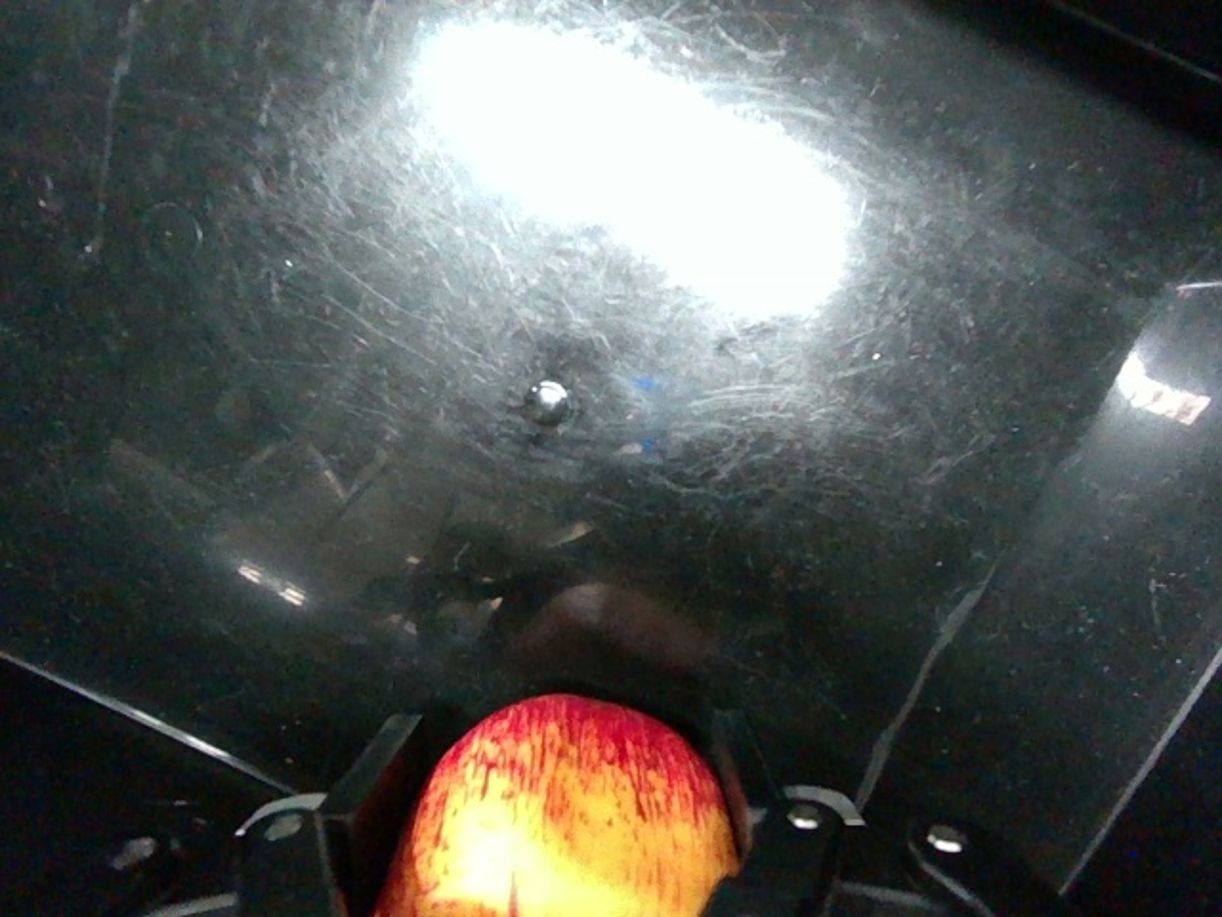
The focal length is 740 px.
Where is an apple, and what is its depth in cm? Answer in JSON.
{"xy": [569, 807], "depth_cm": 11.5}
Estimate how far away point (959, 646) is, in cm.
15.6
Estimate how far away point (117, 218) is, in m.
0.154
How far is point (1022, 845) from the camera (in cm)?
16.2
